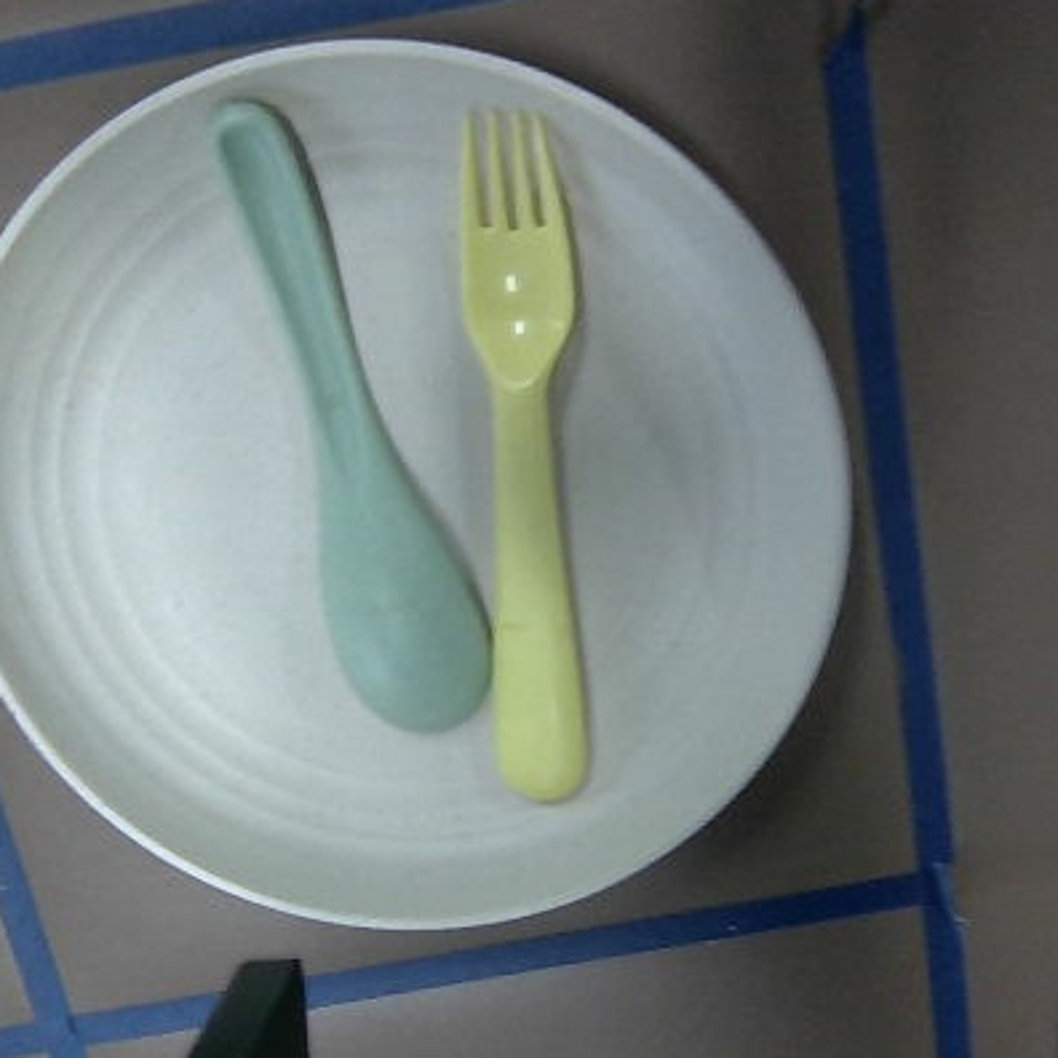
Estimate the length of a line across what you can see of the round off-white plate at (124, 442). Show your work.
Actual size: about 20.3 cm
Opposite edges: (392, 44), (392, 925)
Apparent size = 925 - 44 = 881 px
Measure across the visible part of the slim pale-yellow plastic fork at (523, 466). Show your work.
Actual size: about 15.8 cm
Opposite edges: (515, 112), (531, 793)
Apparent size = sqrt((531 - 515)^2 + (793 - 112)^2) = 681 px
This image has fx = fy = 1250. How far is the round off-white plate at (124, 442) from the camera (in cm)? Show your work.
Depth = focal length * actual size / apparent size = 1250 * 20.3 / 881 = 28.8 cm
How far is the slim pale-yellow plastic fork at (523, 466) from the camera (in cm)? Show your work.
Depth = focal length * actual size / apparent size = 1250 * 15.8 / 681 = 29.0 cm
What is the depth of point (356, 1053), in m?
0.341
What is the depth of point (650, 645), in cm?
31.1
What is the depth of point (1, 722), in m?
0.312
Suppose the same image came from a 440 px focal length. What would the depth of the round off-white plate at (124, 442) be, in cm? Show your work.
Depth = focal length * actual size / apparent size = 440 * 20.3 / 881 = 10.1 cm
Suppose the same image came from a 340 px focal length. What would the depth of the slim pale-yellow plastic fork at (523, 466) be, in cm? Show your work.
Depth = focal length * actual size / apparent size = 340 * 15.8 / 681 = 7.9 cm
